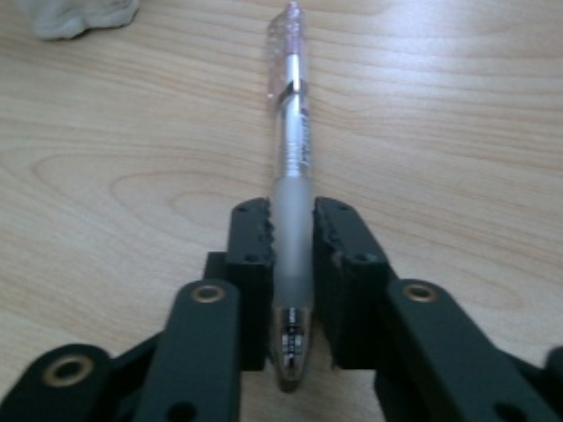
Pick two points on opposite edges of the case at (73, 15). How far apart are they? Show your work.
True size ≈ 4.2 cm
Endpoints: (28, 15), (134, 15)
Apparent size = 134 - 28 = 106 px
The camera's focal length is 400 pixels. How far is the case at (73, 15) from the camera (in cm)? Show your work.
Distance = focal length × true size / apparent size = 400 × 4.2 / 106 = 15.8 cm
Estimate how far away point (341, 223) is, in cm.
8.4
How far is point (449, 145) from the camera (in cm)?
13.5
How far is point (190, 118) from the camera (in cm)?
14.4
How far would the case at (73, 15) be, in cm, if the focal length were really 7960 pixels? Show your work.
Distance = focal length × true size / apparent size = 7960 × 4.2 / 106 = 315.4 cm
